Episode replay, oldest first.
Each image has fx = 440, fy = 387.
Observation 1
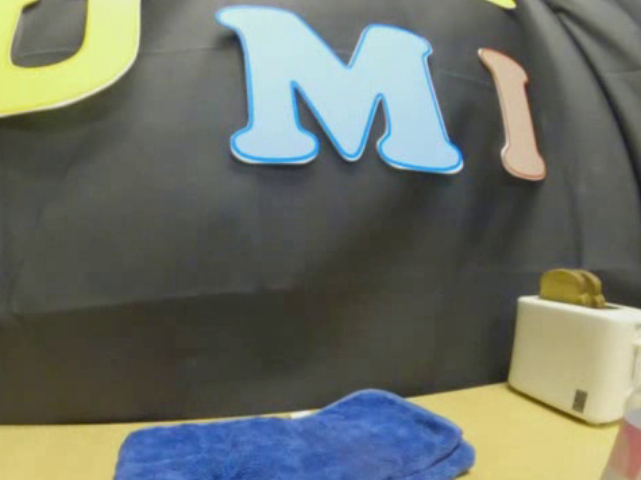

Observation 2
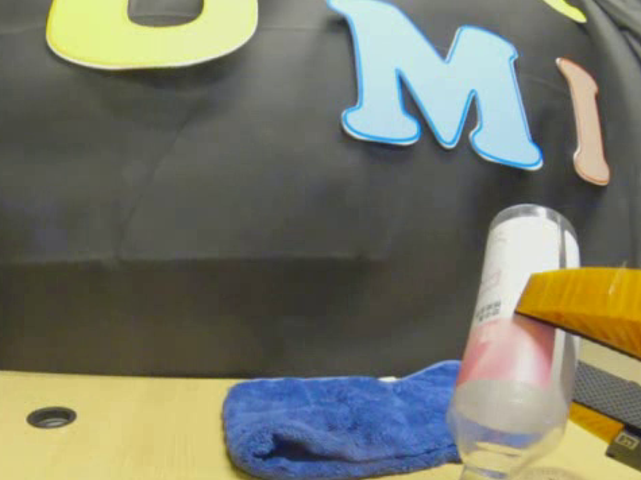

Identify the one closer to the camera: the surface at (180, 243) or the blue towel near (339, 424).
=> the blue towel near (339, 424)
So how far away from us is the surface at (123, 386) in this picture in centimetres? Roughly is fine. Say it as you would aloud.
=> fifty centimetres
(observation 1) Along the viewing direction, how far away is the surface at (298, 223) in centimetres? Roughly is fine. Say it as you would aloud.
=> sixty-one centimetres
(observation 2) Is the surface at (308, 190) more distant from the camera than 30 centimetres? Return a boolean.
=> true
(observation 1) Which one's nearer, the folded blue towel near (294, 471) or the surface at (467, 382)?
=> the folded blue towel near (294, 471)
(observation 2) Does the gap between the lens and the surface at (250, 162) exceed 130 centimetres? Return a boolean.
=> false
